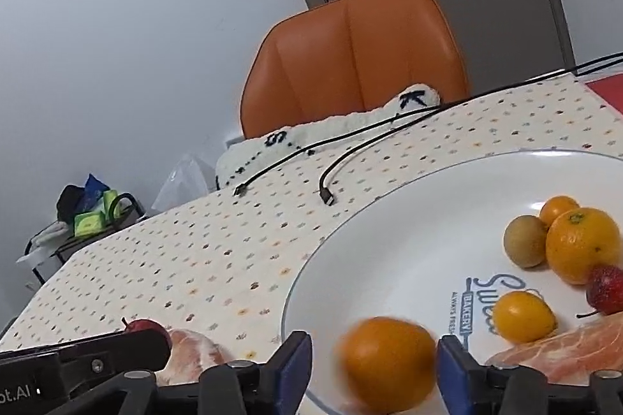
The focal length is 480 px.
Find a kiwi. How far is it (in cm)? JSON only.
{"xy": [526, 232], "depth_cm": 23.8}
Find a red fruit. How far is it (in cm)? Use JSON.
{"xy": [611, 291], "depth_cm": 18.5}
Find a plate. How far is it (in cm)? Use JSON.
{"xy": [420, 255], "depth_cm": 28.6}
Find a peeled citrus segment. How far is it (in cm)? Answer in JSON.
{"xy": [611, 342], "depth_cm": 15.9}
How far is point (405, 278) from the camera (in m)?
0.278
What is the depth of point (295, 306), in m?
0.239
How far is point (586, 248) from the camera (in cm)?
20.5
